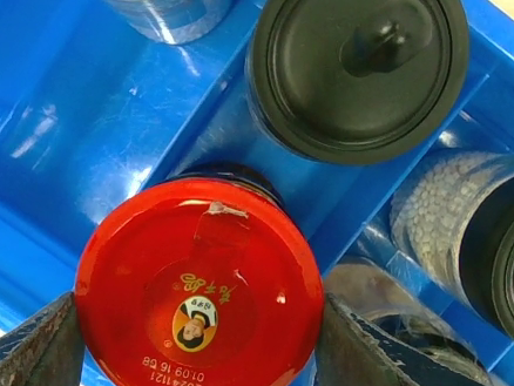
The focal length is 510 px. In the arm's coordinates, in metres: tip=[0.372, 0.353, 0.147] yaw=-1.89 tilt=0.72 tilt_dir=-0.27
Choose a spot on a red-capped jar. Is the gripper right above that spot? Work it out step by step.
Red-capped jar: pixel (200, 285)
Where the gripper would land: (202, 303)
Offset right in the image ~ 0.000 m
Offset up in the image ~ 0.009 m
Image right, in the arm's axes = (cos(yaw), sin(yaw)) = (cos(-1.89), sin(-1.89)) = (-0.314, -0.949)
Image up, in the arm's axes = (-sin(yaw), cos(yaw)) = (0.949, -0.314)
Move = offset right * image right + offset up * image up = 0.000 * (-0.314, -0.949) + 0.009 * (0.949, -0.314) = (0.009, -0.003) m
Goal = tip + move = (0.372, 0.353) + (0.009, -0.003) = (0.381, 0.350) m
Distance to move = sqrt(0.009**2 + (-0.003)**2) = 0.009 m
Lined up (within 0.02 m)? 0.009 < 0.02, so yes
